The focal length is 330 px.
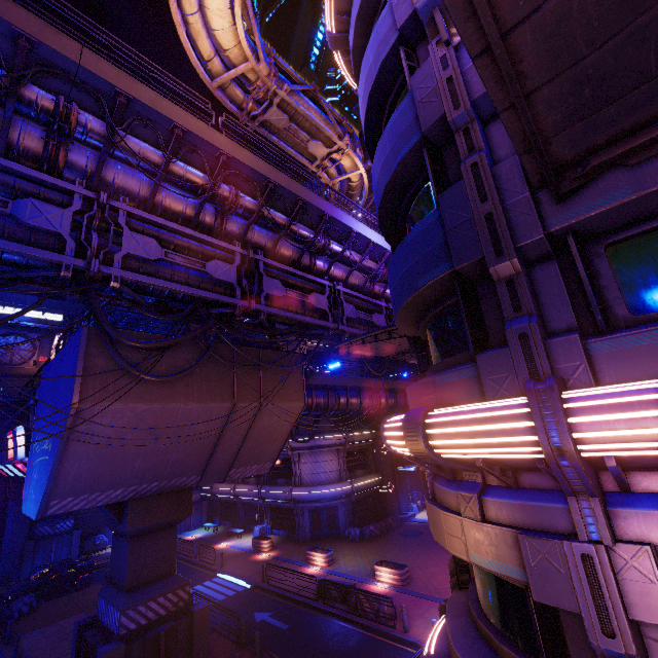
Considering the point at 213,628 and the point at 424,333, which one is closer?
the point at 424,333

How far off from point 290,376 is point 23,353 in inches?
1441

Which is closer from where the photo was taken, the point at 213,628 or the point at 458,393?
the point at 458,393

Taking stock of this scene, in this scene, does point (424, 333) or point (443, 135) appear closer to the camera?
point (443, 135)

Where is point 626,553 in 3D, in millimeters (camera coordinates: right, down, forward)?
(3370, 2543, 3725)

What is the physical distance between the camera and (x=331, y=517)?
3100 cm

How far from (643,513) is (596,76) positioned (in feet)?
16.1

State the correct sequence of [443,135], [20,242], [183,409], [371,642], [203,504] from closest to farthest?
[443,135], [20,242], [183,409], [371,642], [203,504]

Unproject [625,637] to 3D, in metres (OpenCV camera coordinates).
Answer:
(3.17, 3.31, 3.52)

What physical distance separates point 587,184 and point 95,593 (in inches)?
1366

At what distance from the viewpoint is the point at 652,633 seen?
386 centimetres

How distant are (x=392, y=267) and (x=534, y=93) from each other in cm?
440

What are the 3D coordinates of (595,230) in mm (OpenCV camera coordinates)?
(3890, -1432, 4797)

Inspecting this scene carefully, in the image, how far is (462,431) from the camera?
4609mm

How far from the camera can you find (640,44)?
3311 mm

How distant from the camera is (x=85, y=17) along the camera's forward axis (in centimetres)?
874

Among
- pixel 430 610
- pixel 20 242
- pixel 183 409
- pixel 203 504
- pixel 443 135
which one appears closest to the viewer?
pixel 443 135

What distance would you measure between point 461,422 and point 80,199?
10917 millimetres

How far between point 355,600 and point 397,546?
10052 millimetres

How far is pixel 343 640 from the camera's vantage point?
1569 cm

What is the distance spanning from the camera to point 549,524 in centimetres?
436

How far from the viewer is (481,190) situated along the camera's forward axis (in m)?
5.41

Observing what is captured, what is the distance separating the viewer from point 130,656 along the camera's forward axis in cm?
1204
